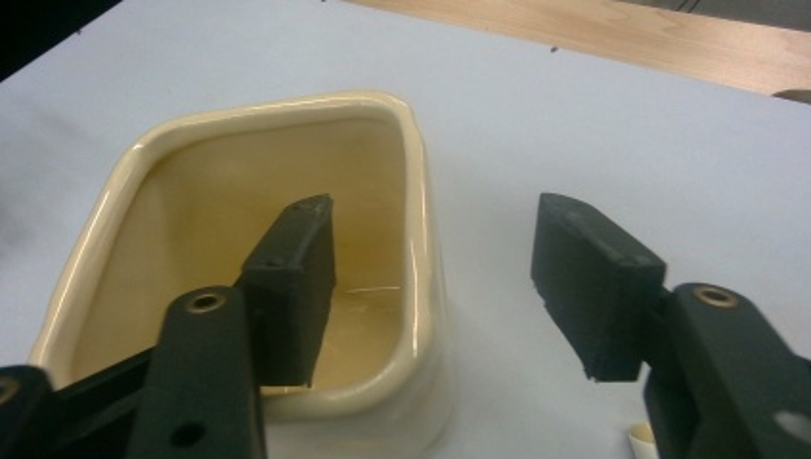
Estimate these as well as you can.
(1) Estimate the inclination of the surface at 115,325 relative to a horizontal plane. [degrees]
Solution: 89
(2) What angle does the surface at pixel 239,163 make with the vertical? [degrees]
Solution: 10
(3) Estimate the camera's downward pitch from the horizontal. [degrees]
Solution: 57
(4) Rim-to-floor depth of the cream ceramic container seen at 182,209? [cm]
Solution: 10.9
